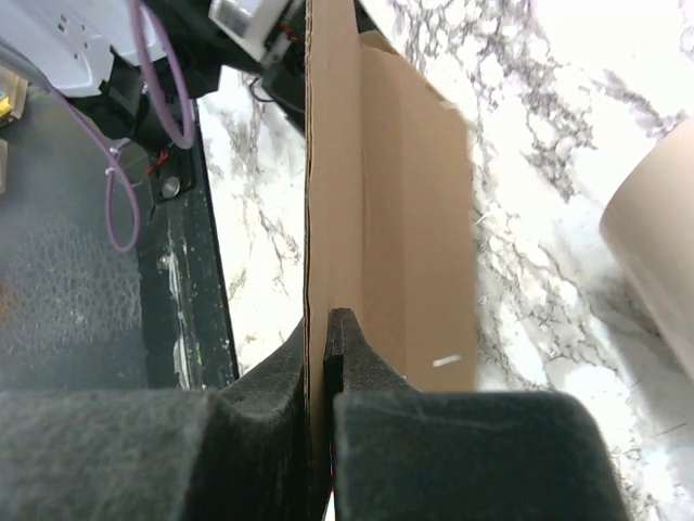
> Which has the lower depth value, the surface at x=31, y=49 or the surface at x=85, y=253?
The surface at x=31, y=49
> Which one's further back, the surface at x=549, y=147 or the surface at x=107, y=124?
The surface at x=107, y=124
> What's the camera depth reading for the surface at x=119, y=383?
541 mm
